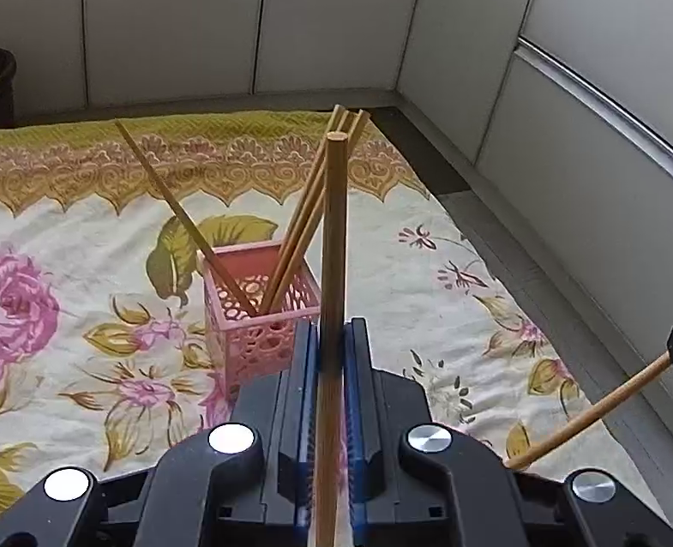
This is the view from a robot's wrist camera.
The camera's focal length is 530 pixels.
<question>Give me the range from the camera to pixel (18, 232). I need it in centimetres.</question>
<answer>47.0 centimetres</answer>
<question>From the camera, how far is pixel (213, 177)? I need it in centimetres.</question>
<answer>59.7 centimetres</answer>
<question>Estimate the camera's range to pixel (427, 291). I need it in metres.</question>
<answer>0.531 metres</answer>
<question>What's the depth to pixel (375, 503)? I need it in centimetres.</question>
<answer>7.5 centimetres</answer>
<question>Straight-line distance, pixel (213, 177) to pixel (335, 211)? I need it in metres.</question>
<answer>0.504 metres</answer>
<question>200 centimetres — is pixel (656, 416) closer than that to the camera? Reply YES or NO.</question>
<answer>YES</answer>
